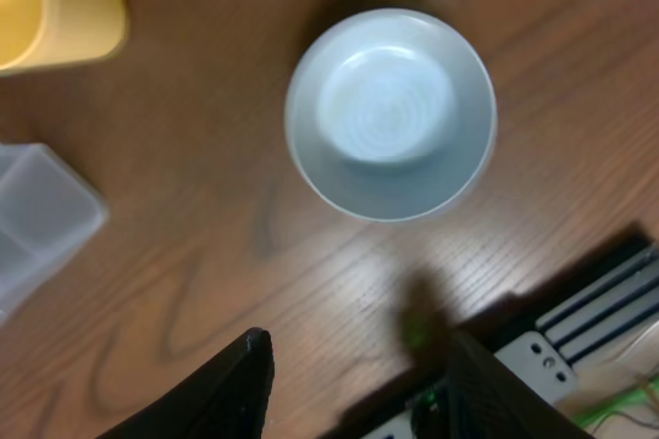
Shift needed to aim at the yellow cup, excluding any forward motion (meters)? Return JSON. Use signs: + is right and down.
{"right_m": -0.158, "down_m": -0.073}

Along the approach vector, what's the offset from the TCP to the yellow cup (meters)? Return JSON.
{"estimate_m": 0.136}

